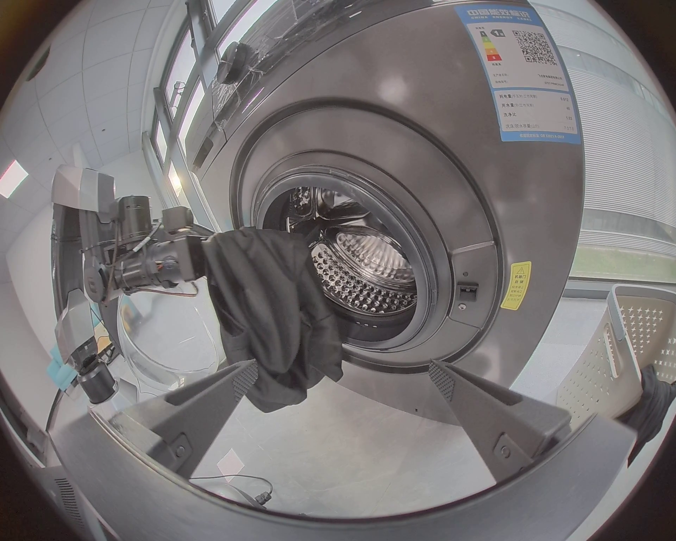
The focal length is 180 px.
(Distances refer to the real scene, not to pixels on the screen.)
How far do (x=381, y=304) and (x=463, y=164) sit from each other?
1.148ft

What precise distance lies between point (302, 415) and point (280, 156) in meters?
0.699

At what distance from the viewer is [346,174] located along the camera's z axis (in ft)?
0.550

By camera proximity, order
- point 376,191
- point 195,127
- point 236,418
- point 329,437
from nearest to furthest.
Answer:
1. point 376,191
2. point 195,127
3. point 329,437
4. point 236,418

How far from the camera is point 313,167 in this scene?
184mm

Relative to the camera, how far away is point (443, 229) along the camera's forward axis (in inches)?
5.92

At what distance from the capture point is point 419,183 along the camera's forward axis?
13.8 cm

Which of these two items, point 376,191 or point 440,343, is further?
point 440,343

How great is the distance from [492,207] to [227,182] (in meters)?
0.373

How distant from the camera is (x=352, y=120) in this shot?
0.132 meters

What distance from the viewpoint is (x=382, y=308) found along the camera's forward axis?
40.0 centimetres

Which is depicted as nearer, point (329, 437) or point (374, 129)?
point (374, 129)

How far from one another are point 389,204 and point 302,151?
0.114 meters

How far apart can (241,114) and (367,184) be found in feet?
0.637

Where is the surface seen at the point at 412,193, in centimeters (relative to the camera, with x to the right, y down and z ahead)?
(6.5, -6.8, 14.9)

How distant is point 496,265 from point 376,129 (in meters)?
0.157

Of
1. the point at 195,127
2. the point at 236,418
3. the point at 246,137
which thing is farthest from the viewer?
the point at 236,418

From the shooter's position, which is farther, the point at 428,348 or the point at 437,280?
the point at 428,348

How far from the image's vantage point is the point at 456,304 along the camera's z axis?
7.09 inches

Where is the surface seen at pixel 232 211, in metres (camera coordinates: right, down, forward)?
(-0.210, -0.115, 0.322)

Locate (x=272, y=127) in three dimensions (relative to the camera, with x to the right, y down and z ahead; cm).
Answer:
(-7.7, -16.6, 17.3)

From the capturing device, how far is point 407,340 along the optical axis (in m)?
0.252

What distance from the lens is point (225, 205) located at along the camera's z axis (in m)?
0.324
